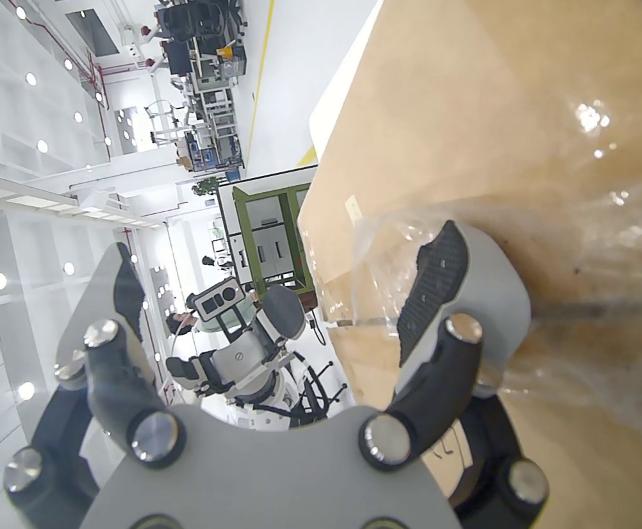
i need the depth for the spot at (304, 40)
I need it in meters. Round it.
About 2.2 metres.
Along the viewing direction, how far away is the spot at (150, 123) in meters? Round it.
About 5.9 metres.
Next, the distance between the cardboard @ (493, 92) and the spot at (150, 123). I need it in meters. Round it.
About 7.6 metres.
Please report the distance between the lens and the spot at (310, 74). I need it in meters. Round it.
About 2.3 metres.
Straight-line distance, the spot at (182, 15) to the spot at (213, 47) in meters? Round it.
About 0.6 metres.
